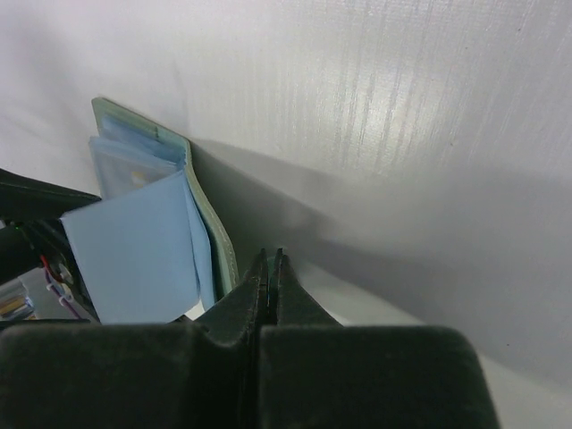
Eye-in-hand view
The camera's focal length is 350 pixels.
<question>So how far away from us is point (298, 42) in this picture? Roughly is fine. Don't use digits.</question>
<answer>eleven centimetres</answer>
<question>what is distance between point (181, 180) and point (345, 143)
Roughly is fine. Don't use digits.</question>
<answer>seven centimetres</answer>
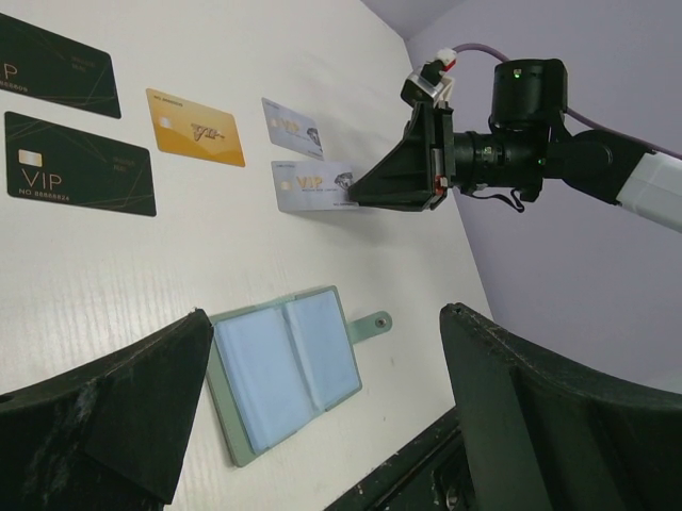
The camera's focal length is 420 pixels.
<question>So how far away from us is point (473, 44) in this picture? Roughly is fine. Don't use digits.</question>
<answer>seventy-nine centimetres</answer>
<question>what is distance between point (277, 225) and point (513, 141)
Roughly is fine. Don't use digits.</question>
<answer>twenty-four centimetres</answer>
